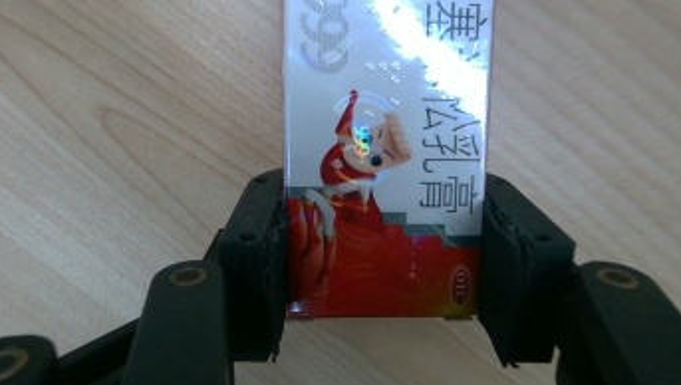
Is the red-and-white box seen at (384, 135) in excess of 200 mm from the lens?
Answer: nope
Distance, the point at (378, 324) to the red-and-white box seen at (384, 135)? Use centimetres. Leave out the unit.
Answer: 7.0
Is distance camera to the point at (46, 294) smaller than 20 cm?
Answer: yep
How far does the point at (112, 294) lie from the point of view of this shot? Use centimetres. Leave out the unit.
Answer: 13.0
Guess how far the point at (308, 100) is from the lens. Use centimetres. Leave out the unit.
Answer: 8.4
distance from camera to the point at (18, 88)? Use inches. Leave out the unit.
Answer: 4.7
